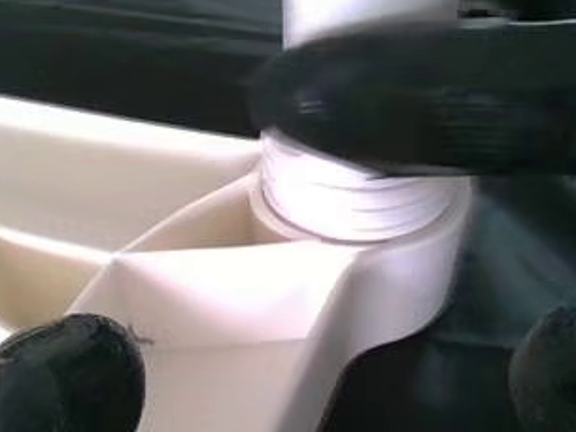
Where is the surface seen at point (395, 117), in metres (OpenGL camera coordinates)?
(0.019, 0.017, -0.136)

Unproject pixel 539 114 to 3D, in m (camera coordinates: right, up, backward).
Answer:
(0.041, 0.016, -0.127)

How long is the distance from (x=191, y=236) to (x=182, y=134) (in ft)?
0.138

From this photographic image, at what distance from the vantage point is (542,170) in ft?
0.433

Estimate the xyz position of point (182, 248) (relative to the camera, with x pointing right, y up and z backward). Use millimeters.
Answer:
(-24, -7, -176)

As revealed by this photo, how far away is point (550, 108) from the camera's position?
0.416 ft

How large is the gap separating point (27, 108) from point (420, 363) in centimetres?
12.9

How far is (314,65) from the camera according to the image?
5.60 inches

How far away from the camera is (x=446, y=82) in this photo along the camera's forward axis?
0.429 ft

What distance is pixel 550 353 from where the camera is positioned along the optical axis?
9.1 cm

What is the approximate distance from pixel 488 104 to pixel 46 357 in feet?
0.278

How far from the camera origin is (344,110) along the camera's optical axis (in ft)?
0.459

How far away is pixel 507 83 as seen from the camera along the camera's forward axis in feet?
0.420

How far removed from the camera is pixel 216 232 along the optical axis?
7.11 inches

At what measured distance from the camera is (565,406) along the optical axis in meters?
0.086

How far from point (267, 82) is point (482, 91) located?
4.3cm
